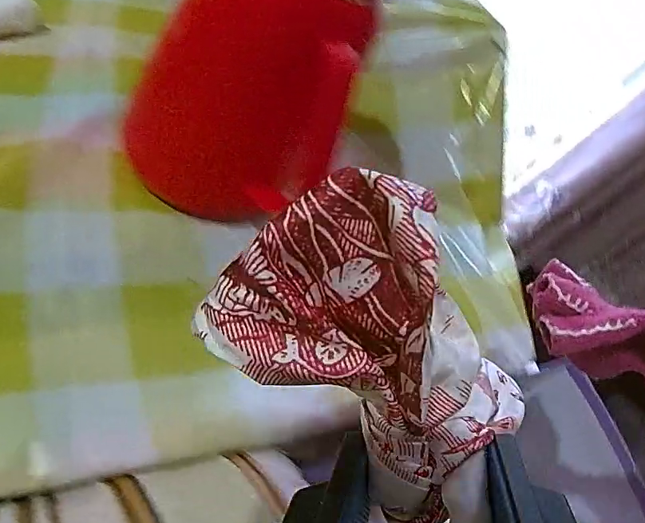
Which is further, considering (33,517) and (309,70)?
(309,70)

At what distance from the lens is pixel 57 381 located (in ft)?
0.697

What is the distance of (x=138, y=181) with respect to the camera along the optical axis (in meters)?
0.308

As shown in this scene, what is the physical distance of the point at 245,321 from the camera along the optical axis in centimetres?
10.0

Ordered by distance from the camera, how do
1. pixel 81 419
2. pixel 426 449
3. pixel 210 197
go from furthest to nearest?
pixel 210 197 → pixel 81 419 → pixel 426 449

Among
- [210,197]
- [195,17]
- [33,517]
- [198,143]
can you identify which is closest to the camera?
[33,517]

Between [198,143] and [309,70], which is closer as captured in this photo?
[309,70]

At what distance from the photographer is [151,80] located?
0.269 m

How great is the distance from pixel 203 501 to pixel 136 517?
3.3 cm

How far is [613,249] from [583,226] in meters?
0.370

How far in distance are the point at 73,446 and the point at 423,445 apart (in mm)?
181

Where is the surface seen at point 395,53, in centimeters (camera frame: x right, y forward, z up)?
(6.4, 45.6, 20.8)

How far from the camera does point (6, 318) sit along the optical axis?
21.5 cm

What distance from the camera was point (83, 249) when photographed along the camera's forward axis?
0.260m

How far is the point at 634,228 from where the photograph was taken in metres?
1.456

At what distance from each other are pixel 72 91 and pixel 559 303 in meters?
0.354

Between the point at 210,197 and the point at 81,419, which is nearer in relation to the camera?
the point at 81,419

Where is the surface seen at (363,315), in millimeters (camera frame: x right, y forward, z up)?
(8, 95, -10)

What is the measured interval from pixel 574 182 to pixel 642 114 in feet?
0.836

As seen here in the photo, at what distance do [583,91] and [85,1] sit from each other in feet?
4.007

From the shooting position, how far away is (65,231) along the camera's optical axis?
0.260 m

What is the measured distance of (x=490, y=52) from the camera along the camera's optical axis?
1.428ft

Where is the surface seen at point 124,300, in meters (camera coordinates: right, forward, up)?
(-0.111, 0.257, -0.019)
